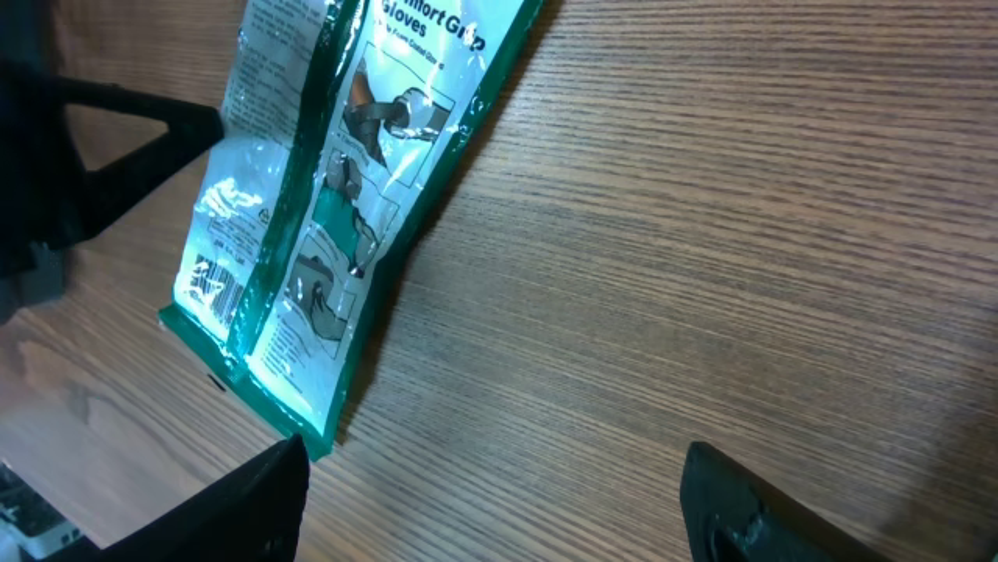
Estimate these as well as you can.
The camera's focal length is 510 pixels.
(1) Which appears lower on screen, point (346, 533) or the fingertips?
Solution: point (346, 533)
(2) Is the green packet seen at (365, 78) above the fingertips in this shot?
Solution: yes
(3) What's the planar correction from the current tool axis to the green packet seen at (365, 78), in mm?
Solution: 54 to the left, then 60 up
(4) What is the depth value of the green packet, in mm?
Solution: 207
